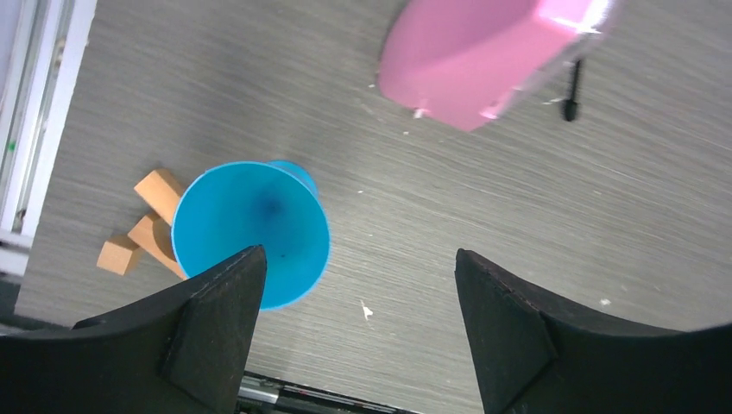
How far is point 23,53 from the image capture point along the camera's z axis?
0.33 metres

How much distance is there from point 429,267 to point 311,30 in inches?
10.25

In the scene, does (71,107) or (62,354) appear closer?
(62,354)

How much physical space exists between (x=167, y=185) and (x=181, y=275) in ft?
0.27

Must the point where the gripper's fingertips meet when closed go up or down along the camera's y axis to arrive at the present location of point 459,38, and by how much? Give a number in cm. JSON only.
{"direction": "up", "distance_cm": 12.2}

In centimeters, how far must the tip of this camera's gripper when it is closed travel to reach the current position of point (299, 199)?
11.9

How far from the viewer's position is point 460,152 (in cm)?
37.8

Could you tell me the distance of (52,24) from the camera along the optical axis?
0.32 meters

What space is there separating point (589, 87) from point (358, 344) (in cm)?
36.3

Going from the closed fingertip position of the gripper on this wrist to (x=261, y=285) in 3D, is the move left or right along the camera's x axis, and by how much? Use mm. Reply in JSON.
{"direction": "left", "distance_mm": 37}

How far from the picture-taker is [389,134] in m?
0.37

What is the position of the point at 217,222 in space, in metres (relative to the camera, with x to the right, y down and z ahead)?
(-0.097, 0.009, 0.243)

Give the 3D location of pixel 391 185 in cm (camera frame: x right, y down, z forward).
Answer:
(2.5, -2.3, 37.4)

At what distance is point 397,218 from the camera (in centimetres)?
38.1

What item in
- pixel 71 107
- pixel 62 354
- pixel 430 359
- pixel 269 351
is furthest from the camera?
pixel 430 359

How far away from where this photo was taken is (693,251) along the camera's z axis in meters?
0.44

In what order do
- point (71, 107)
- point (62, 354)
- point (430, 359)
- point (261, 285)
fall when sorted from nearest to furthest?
1. point (62, 354)
2. point (261, 285)
3. point (71, 107)
4. point (430, 359)

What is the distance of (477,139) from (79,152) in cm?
37.4

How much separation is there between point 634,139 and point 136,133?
19.83 inches

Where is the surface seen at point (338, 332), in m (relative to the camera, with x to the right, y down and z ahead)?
(-0.029, 0.131, 0.393)

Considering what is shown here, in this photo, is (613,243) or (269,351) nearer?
(269,351)

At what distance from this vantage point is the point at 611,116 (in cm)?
39.3

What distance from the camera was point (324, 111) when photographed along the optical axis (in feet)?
1.16

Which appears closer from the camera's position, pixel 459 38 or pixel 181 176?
pixel 459 38

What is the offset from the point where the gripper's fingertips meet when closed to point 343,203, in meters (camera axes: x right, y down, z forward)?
(-0.019, -0.023, 0.222)

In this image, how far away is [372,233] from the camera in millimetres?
380

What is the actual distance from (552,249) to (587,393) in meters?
0.39
